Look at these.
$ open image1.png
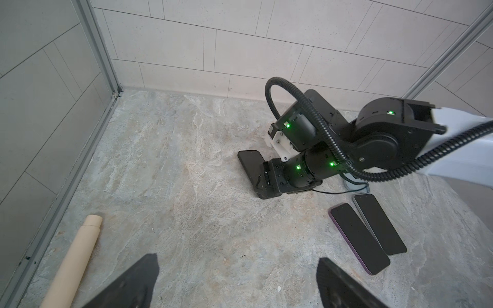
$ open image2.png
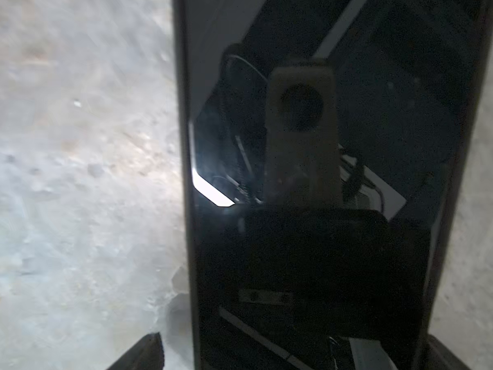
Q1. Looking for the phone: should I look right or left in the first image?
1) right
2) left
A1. 1

